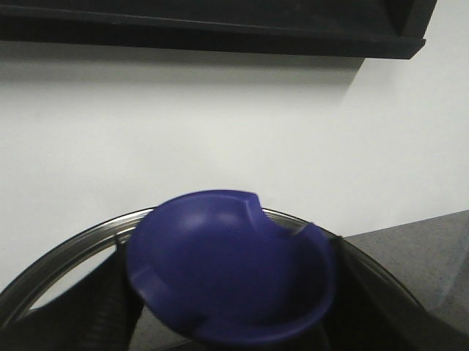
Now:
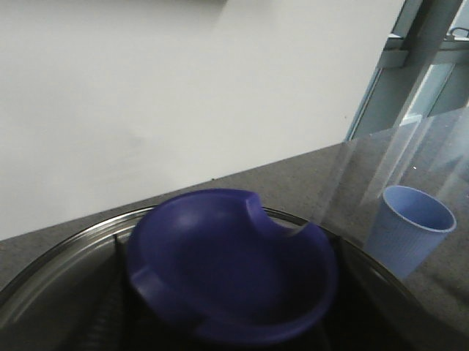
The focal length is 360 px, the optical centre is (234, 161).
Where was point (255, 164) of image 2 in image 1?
[375, 227]
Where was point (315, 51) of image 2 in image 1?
[440, 121]
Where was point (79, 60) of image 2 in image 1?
[235, 140]
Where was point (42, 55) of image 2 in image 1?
[211, 139]
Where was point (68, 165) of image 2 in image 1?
hidden
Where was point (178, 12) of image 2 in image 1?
[312, 99]
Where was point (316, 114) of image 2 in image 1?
[442, 180]
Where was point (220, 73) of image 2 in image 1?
[345, 145]
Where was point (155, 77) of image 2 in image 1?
[289, 150]
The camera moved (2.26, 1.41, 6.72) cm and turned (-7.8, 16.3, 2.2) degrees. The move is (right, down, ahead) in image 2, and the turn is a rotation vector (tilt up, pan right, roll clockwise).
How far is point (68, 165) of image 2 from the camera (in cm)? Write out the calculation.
Same point in image 1: hidden, so can't triangulate
Depth ≈ 37.4 cm
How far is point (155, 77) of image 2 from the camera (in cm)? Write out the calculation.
Same point in image 1: (289, 150)
Lens distortion: small
With the camera's turn undone = (289, 150) rotated by (7.8, -16.3, -2.2) degrees = (184, 100)
Parallax in x = 184 - 155 = 29 px
Pixels from centre = 184 - 234 = -50 px
Depth = (focal length · move right - pixels from centre · move ahead) / parallax = (360 · 2.26 - (-50) · 6.72) / 29 = (813.6 - (-336)) / 29 = 1149.6 / 29 = 39.6 cm
